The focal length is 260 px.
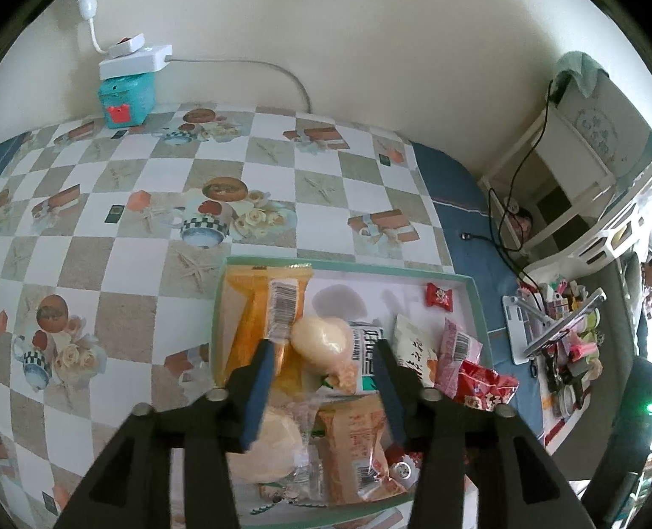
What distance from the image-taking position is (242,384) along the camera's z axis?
0.275 ft

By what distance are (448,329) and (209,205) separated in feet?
0.96

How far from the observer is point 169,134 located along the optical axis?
29.2 centimetres

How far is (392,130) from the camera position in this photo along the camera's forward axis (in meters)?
0.46

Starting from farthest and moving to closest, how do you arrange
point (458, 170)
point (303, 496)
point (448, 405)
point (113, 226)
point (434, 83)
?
point (458, 170), point (434, 83), point (113, 226), point (303, 496), point (448, 405)

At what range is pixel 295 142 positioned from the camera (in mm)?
353

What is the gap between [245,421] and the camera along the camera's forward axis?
0.07 m

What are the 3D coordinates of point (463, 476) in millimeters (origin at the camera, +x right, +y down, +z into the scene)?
(33, 49, 39)

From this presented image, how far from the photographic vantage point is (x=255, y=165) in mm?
306

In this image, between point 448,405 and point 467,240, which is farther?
point 467,240

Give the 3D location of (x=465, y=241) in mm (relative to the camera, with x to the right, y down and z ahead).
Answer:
(224, -39, 376)

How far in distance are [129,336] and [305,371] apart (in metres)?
0.16

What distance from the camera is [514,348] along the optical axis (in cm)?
30.9

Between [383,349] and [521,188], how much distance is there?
2.487 feet

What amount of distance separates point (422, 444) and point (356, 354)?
145 millimetres

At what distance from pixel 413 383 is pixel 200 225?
24.3cm

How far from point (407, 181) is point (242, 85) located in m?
0.32

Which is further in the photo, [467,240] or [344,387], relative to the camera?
[467,240]

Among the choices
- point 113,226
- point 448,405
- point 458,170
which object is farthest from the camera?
point 458,170

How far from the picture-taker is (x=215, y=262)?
0.23m

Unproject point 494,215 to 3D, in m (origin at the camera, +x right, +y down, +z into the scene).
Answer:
(0.355, -0.109, 0.462)

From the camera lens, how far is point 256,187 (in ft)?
0.95

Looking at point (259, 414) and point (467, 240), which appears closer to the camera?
point (259, 414)
